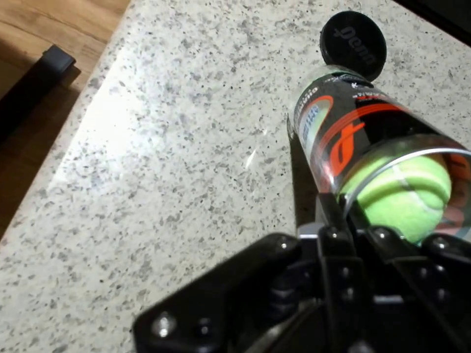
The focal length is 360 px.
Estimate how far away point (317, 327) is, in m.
0.087
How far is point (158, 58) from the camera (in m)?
0.322
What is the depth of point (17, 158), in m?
1.003
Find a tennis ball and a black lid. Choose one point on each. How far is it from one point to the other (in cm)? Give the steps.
Tennis ball: at (409, 205), depth ≈ 16.4 cm
Black lid: at (353, 46), depth ≈ 37.9 cm
Difference across the image ≈ 15.2 cm
Depth difference = 37.9 - 16.4 = 21.5 cm
Straight-line distance = √(difference across the image² + depth difference²) = √(15.2² + 21.5²) = 26.3 cm
